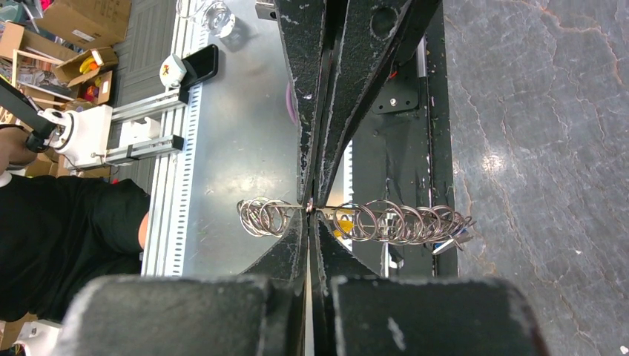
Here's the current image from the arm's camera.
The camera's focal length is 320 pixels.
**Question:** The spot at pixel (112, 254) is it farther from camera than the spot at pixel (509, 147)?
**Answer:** yes

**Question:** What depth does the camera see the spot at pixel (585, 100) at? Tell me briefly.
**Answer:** The depth is 37.5 cm.

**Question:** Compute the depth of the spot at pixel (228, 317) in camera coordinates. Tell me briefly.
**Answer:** I'd estimate 3.1 cm.

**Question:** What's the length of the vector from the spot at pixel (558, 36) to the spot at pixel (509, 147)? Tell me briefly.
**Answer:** Best guess: 15.3 cm.

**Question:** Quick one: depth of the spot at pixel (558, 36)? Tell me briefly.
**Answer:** About 40.1 cm.

